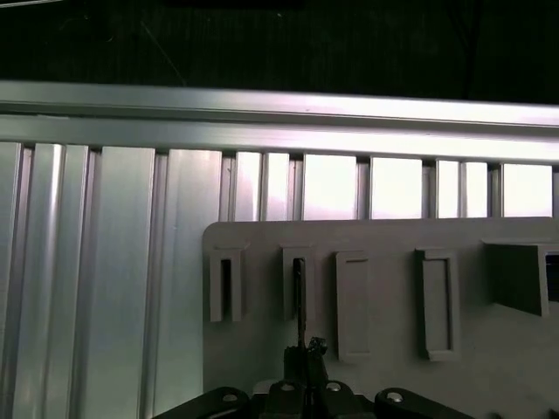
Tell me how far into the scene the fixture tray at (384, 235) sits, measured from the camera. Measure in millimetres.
195
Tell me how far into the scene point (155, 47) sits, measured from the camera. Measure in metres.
1.02
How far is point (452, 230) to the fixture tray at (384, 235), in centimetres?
4
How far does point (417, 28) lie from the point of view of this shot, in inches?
41
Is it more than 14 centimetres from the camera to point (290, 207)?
yep
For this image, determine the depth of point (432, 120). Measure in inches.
8
